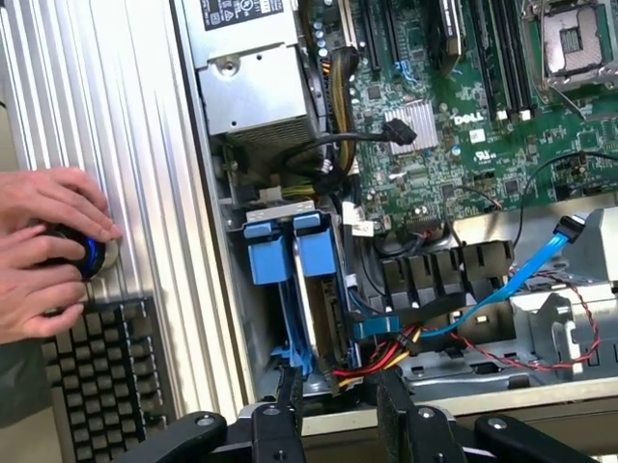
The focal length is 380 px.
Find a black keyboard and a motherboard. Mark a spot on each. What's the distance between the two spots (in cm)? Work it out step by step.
Black keyboard: pixel (106, 366), depth ≈ 39.4 cm
Motherboard: pixel (496, 103), depth ≈ 34.7 cm
Offset in the image plane ≈ 46.3 cm
Depth offset = 39.4 − 34.7 = 4.7 cm
Straight-line distance = √(offset in the image plane² + depth offset²) = √(46.3² + 4.7²) = 46.5 cm
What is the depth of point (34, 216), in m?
0.376
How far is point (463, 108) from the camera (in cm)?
36.3
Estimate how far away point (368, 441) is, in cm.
22.9
